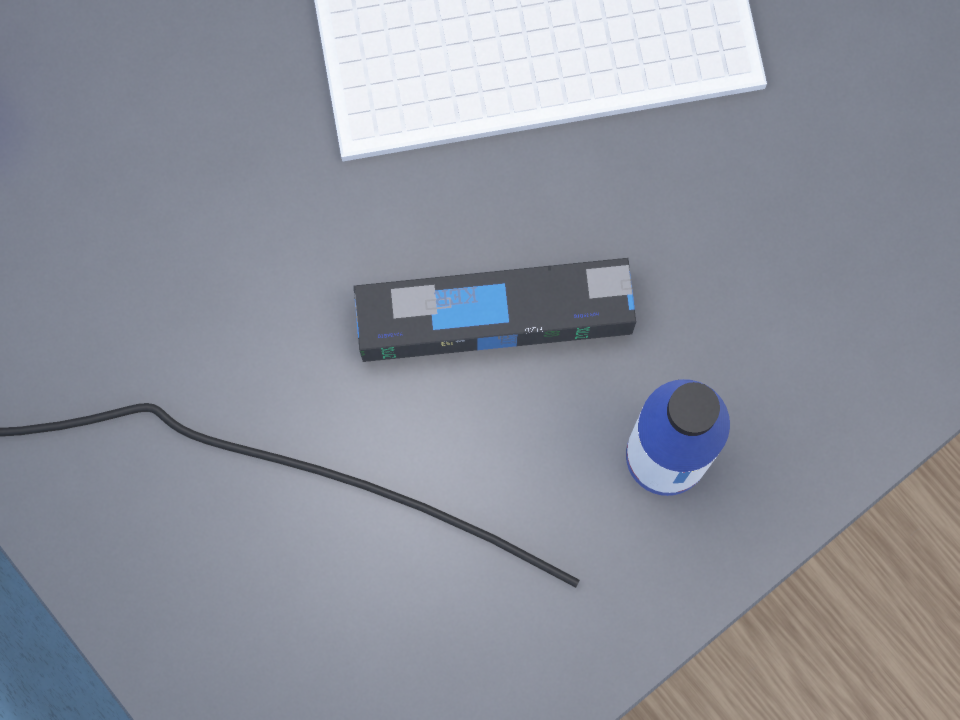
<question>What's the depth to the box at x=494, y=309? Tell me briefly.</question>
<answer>Approximately 1.28 m.</answer>
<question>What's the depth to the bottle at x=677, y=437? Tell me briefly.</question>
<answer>Approximately 1.15 m.</answer>
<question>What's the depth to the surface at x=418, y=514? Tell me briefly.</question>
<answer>Approximately 1.30 m.</answer>
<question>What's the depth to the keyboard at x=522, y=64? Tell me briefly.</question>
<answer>Approximately 1.34 m.</answer>
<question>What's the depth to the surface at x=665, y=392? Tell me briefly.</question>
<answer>Approximately 1.17 m.</answer>
